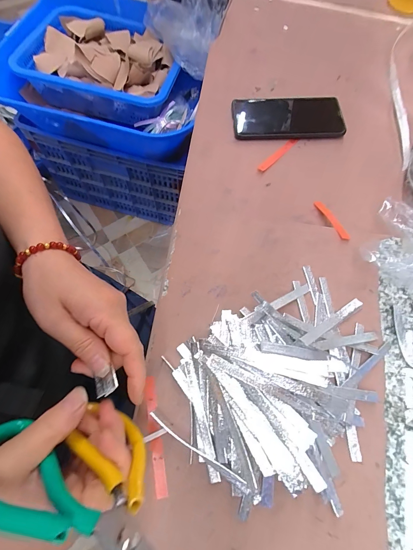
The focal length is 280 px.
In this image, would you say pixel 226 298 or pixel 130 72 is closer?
pixel 226 298

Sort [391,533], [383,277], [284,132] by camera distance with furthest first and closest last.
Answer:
[284,132] > [383,277] > [391,533]

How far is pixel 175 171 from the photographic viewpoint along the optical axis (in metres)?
0.826

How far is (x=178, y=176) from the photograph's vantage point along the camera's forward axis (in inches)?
33.21

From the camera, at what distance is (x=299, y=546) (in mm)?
229

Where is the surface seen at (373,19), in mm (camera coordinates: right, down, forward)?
(303, -464, 524)

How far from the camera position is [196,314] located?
29.3 centimetres

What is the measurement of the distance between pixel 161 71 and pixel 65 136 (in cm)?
34.6

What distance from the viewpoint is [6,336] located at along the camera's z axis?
0.784ft

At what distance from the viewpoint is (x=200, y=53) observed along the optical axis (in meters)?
0.741

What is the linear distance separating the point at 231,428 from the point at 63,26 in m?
1.146

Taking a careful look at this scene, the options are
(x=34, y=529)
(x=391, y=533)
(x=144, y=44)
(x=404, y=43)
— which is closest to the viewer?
(x=34, y=529)

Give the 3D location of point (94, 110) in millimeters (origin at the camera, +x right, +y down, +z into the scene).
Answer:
(-328, -477, 799)

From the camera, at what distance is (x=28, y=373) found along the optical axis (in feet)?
0.910

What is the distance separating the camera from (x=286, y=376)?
22.0 centimetres

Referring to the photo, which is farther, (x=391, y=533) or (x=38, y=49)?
(x=38, y=49)

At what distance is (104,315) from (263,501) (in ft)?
0.692

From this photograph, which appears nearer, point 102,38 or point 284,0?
point 284,0

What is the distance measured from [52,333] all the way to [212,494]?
195 millimetres

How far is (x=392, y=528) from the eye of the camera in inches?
9.35

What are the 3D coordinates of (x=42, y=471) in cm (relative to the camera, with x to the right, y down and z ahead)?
(-10.5, 12.5, 16.9)

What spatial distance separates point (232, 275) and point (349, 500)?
0.230m

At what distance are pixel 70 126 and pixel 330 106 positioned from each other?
0.692 metres
